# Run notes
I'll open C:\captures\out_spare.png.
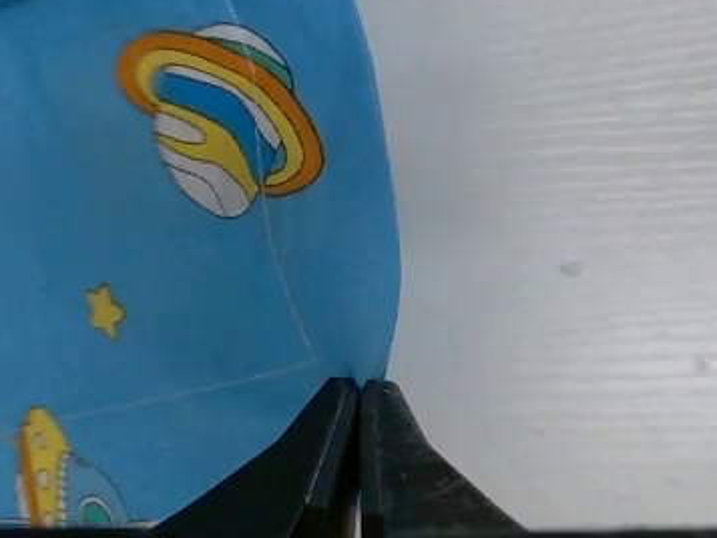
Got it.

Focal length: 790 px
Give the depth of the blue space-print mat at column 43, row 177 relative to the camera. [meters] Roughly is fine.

0.18 m.

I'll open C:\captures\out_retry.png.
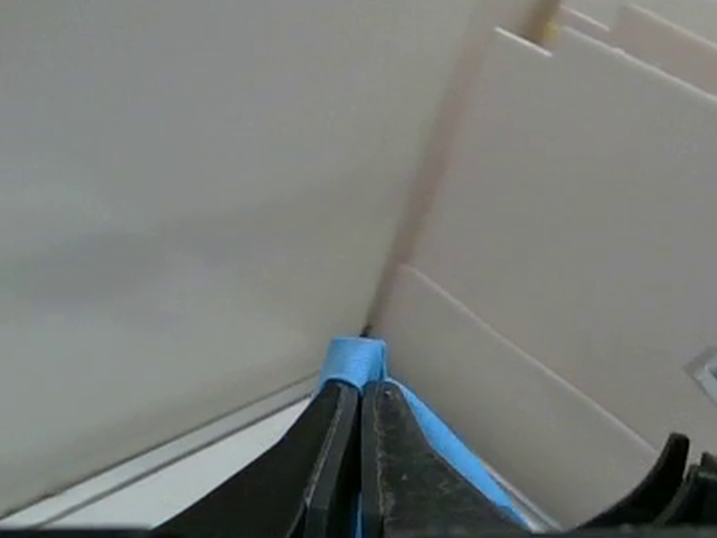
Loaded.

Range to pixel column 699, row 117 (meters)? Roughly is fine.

It's 0.79 m away.

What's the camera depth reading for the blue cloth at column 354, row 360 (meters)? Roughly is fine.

I'd say 0.15 m.

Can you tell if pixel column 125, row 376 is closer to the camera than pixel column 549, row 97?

yep

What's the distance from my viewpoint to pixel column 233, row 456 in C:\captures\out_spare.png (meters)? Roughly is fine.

It's roughly 0.19 m from the lens.

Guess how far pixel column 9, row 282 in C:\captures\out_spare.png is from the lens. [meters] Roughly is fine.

It's 0.19 m away.

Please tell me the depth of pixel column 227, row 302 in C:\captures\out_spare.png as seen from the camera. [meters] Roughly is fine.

0.18 m from the camera.

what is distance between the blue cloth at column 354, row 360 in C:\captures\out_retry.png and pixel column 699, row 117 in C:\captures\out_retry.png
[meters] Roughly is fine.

It comes to 0.74 m.

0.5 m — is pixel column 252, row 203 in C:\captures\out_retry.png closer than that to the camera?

nope

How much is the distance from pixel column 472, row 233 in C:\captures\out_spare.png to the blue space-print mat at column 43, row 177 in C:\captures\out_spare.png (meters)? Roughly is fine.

roughly 0.10 m

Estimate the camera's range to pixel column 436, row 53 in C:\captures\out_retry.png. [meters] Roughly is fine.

It's about 0.86 m away.

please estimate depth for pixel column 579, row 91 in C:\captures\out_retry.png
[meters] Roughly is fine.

I'd say 0.86 m.

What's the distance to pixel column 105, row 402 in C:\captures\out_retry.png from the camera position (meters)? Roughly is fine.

I'd say 0.76 m.

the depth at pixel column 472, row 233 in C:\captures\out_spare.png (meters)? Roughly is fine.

Somewhere near 0.17 m.

